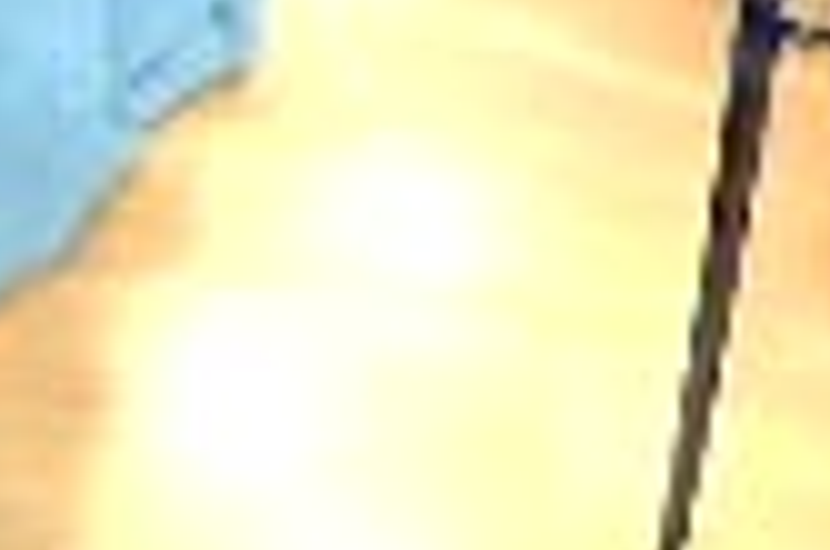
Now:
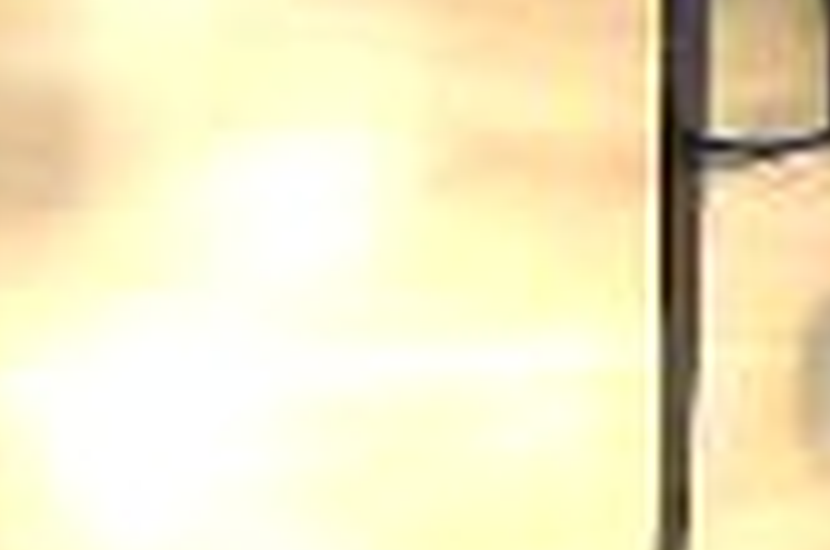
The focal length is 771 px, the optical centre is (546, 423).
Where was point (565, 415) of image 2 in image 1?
[628, 190]
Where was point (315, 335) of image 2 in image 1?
[437, 58]
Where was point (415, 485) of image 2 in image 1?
[494, 202]
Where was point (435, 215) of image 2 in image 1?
[545, 1]
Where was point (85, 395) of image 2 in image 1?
[254, 43]
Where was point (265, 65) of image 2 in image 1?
out of view
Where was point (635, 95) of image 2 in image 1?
out of view
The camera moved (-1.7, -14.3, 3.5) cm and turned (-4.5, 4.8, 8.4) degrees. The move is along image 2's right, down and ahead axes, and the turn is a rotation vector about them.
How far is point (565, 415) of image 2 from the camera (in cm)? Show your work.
Same point in image 1: (628, 190)
Lens distortion: small
Corrected for the turn = (628, 190) rotated by (4.5, -4.8, -8.4) degrees = (524, 118)
Disparity in y = 118 - 415 = -297 px
Pixels from centre = 118 - 423 = -305 px
Depth = (focal length * move down - pixels from centre * move ahead) / disparity = (771 * (-14.3) - (-305) * 3.5) / (-297) = (-11025.3 - (-1067.5)) / (-297) = -9957.8 / (-297) = 33.5 cm
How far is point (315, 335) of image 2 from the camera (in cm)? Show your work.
Same point in image 1: (437, 58)
Lens distortion: too large to triangulate
Depth by eye: about 26.4 cm
